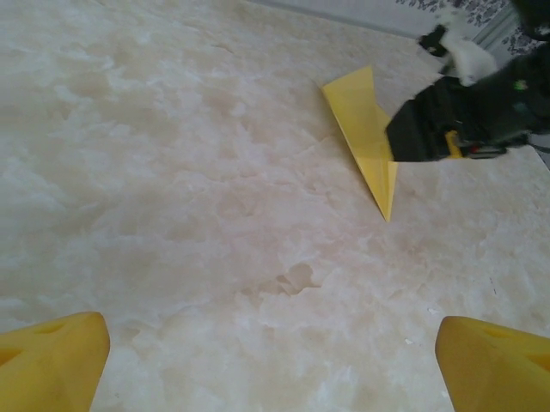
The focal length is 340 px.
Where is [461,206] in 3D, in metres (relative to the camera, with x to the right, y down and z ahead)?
(0.268, -0.003, 0.466)

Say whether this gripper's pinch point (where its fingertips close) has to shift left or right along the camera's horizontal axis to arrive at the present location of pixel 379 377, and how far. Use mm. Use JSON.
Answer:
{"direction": "right", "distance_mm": 98}

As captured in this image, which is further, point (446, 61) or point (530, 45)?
point (530, 45)

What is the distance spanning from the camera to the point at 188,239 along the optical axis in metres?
0.29

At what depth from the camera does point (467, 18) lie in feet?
2.35

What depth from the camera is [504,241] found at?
46.5 cm

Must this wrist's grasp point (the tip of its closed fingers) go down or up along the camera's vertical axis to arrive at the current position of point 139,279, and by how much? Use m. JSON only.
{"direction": "down", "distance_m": 0.021}

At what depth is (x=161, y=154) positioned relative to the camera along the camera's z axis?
0.33m

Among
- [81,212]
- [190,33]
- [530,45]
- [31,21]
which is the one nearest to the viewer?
[81,212]

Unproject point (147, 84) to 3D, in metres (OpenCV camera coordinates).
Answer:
(-0.130, -0.133, 0.358)

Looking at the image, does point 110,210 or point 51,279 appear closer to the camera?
point 51,279

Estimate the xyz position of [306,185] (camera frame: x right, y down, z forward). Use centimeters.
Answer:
(4.1, -2.6, 37.5)

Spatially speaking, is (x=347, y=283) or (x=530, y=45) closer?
(x=347, y=283)

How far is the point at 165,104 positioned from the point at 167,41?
101 mm

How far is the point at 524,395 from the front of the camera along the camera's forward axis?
6.4 centimetres

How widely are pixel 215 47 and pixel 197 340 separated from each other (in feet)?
1.15

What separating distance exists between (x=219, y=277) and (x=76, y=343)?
210 mm

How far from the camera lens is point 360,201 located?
396mm

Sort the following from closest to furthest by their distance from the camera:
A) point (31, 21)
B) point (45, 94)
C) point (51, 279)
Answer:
point (51, 279)
point (45, 94)
point (31, 21)

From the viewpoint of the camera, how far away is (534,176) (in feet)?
1.93

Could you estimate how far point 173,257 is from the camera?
0.28m

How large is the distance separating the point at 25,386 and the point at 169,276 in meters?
0.21

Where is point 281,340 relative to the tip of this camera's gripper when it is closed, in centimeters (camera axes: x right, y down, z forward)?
(0.9, 7.6, 18.9)

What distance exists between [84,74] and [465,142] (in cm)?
36.1

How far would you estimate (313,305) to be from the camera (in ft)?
1.01

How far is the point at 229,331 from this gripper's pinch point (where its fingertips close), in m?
0.19

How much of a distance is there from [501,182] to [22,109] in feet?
2.10
